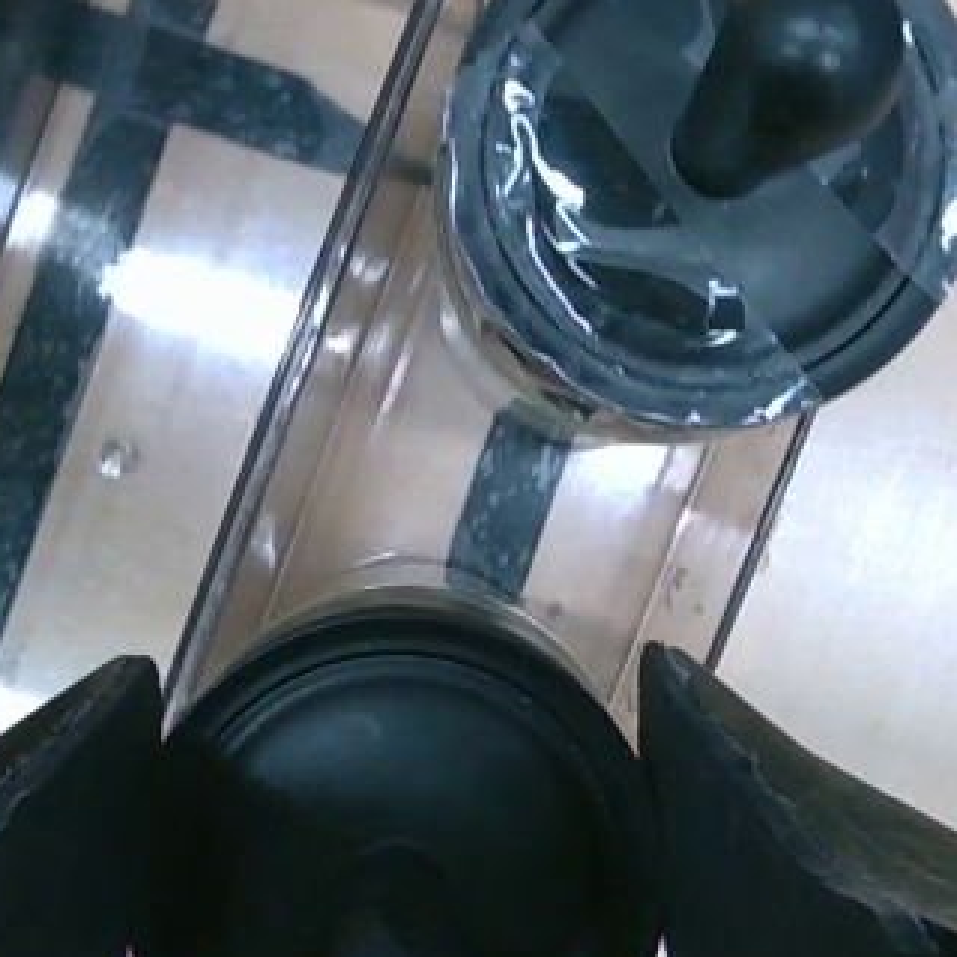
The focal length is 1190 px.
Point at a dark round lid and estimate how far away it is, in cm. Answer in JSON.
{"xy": [399, 931], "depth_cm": 10.3}
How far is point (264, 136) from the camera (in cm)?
24.3
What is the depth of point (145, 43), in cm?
24.4
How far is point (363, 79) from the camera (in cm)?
24.3
